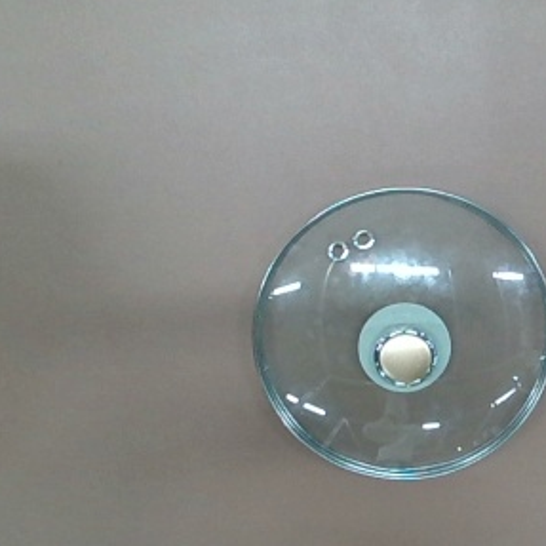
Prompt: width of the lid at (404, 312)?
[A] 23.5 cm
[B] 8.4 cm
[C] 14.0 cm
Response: [A] 23.5 cm

